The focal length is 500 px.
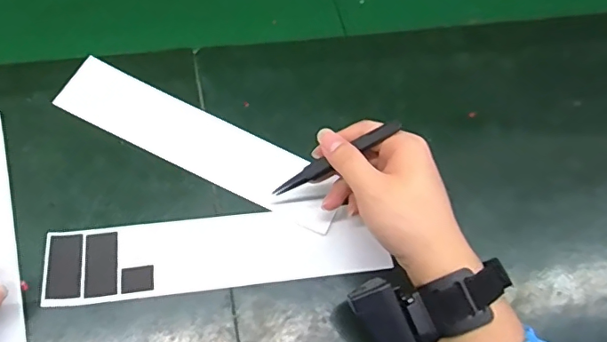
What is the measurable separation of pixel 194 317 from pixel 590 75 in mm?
457

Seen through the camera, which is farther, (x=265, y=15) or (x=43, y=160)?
(x=265, y=15)

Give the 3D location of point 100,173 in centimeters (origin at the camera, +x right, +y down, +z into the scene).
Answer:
(-17.3, 0.2, 41.8)

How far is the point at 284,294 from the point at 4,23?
0.395 m

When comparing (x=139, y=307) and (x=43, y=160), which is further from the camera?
(x=43, y=160)

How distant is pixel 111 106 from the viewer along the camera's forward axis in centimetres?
44.3

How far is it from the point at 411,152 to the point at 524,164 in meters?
0.170

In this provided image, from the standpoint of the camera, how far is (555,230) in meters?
0.449

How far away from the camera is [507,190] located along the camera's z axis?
1.490 ft

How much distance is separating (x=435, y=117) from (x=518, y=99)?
91 millimetres

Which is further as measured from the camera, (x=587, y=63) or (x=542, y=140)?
(x=587, y=63)

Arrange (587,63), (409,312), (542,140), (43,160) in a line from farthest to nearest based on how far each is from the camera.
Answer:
(587,63) → (542,140) → (43,160) → (409,312)

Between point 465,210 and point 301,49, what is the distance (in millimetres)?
216

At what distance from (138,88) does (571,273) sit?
411mm

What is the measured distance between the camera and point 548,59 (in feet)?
1.727

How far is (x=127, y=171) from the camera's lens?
422 mm

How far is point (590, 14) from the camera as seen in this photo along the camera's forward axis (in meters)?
0.569

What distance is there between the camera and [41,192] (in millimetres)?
398

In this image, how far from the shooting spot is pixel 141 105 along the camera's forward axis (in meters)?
0.450

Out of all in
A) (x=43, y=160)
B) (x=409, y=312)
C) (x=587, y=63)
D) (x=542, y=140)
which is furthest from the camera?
(x=587, y=63)

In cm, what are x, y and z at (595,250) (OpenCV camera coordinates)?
(24.9, 6.7, 44.5)

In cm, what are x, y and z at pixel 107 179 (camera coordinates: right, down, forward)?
(-16.6, 0.7, 41.6)

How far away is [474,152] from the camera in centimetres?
46.9
